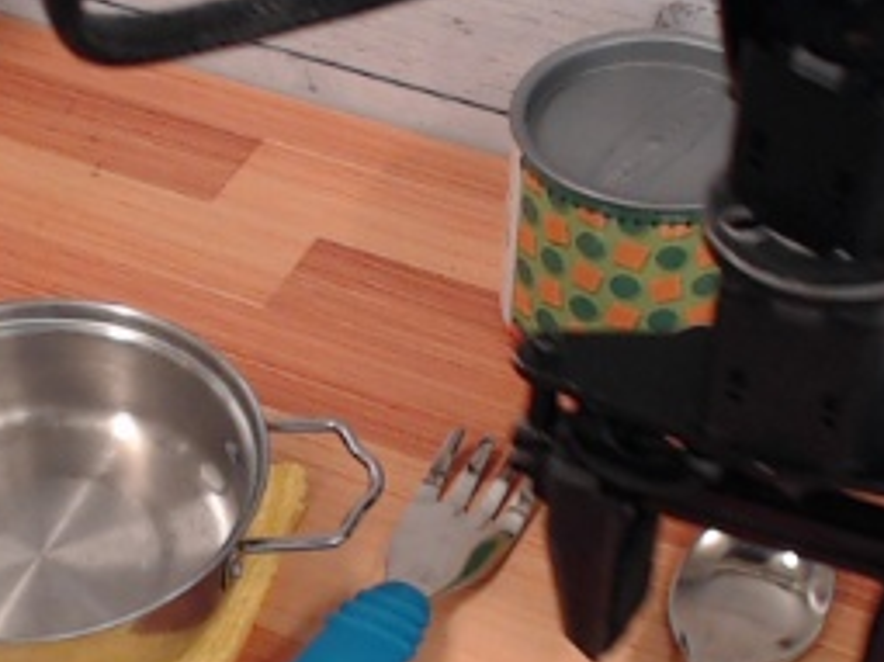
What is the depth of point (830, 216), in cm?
33.1
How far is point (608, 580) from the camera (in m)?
0.40
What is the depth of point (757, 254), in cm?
33.9
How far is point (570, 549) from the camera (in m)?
0.40
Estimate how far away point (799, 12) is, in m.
0.33
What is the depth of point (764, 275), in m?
0.34
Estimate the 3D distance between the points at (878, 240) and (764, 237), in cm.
2.0
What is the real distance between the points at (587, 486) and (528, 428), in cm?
2.0
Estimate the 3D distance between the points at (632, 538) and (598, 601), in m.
0.01
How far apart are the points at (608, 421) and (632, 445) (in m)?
0.009
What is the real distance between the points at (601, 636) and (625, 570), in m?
0.01
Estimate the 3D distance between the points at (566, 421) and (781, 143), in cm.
8.8
